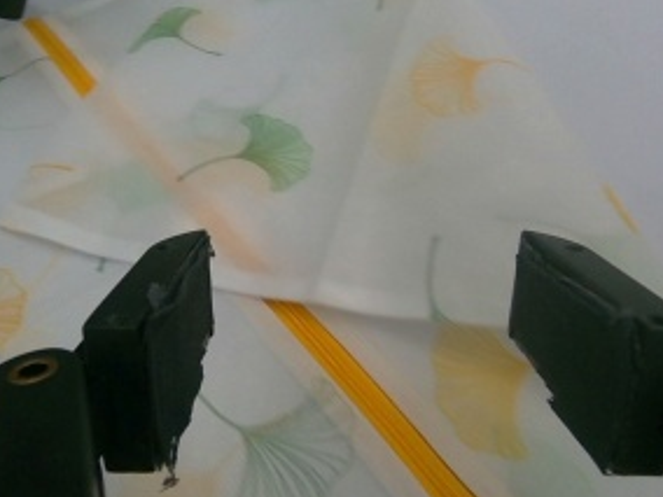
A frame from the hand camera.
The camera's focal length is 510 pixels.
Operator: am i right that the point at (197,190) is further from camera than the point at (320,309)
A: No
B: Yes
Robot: B: Yes
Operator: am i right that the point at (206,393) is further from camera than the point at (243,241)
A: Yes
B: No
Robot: B: No
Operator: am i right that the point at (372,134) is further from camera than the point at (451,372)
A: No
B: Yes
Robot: B: Yes
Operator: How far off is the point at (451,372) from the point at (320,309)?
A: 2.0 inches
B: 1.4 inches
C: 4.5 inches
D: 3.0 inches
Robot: A: 2.0 inches
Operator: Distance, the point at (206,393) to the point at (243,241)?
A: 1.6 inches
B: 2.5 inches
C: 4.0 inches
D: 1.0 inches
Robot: B: 2.5 inches
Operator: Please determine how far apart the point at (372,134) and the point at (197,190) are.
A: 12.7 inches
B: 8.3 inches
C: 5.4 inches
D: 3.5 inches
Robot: D: 3.5 inches
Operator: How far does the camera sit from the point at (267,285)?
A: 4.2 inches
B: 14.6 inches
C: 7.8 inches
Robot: C: 7.8 inches
